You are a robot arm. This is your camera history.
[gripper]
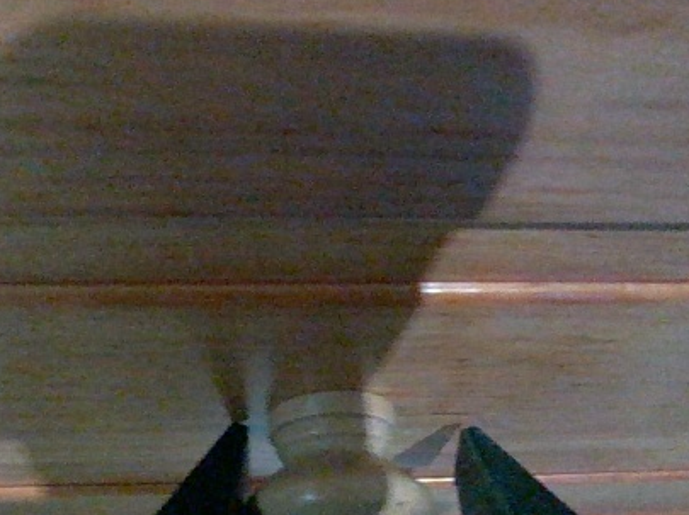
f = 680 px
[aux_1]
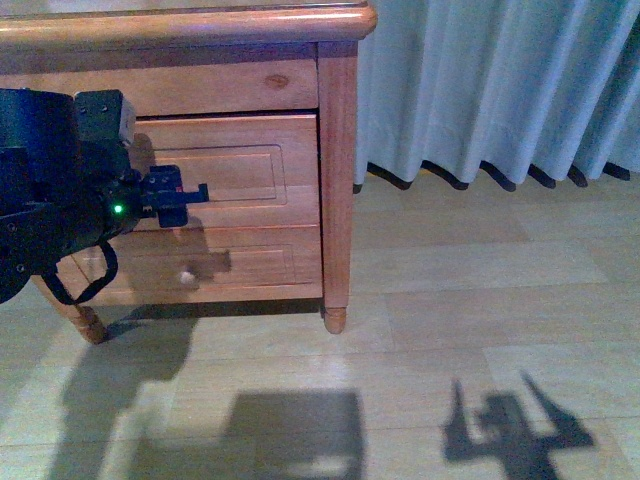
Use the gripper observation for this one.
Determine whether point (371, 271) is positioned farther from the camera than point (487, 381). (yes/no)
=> no
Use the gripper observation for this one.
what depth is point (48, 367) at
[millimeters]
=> The camera is 77 mm from point (48, 367).
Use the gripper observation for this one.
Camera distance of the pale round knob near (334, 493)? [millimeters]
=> Around 81 mm.
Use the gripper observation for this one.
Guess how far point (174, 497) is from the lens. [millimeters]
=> Close to 73 mm.
